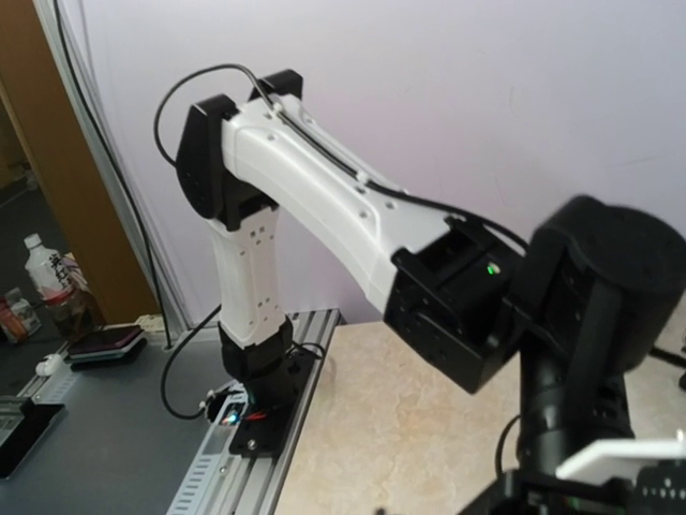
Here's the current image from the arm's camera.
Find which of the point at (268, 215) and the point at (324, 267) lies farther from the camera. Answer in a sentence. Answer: Ranking the point at (268, 215) and the point at (324, 267) by depth, the farther comes out as the point at (324, 267).
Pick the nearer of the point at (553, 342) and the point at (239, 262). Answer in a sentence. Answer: Of the point at (553, 342) and the point at (239, 262), the one in front from the camera's view is the point at (553, 342).
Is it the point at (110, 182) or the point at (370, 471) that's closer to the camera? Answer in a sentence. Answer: Weighing the point at (110, 182) against the point at (370, 471) for camera distance, the nearer is the point at (370, 471).
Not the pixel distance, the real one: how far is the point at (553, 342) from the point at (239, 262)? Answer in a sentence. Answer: A straight line from the point at (553, 342) to the point at (239, 262) would be 343 millimetres long.
